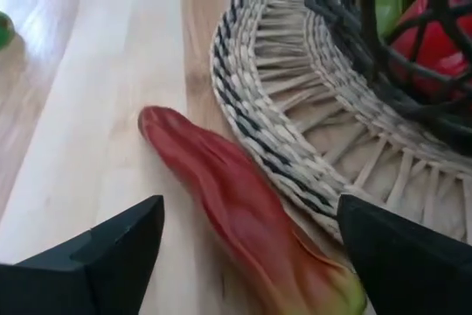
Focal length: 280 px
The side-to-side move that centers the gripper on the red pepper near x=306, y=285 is 16 mm right.
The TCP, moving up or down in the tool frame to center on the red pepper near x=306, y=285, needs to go 13 mm down.
